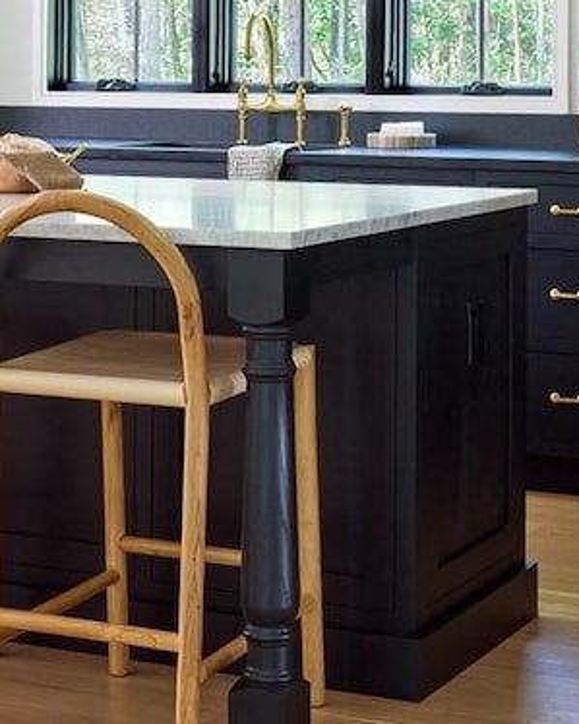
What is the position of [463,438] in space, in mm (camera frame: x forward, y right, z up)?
(3739, 334, -146)

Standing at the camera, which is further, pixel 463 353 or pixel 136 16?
pixel 136 16

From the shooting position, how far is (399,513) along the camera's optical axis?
11.6ft

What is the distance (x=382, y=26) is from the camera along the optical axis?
20.1ft

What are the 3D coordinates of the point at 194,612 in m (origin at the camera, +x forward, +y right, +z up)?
(3.09, -0.15, -0.39)

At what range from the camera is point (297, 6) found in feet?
20.7

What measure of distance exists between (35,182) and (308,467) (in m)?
0.75

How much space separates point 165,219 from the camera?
10.5 ft

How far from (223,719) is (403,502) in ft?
1.62

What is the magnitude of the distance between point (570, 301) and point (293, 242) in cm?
240

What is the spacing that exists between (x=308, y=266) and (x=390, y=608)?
30.2 inches

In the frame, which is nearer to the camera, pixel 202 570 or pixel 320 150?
pixel 202 570

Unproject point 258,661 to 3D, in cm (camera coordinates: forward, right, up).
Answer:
(312, -5, -47)

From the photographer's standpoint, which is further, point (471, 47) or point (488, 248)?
point (471, 47)

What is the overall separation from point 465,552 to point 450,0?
277 centimetres

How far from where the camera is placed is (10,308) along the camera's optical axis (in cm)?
387

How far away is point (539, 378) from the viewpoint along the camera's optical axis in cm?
537

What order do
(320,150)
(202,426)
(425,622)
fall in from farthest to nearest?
(320,150), (425,622), (202,426)

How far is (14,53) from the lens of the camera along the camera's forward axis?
262 inches

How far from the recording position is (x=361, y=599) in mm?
3575

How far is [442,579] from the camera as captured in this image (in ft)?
12.0

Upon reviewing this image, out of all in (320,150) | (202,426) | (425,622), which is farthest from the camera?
(320,150)

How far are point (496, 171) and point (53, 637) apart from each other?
2.12 meters
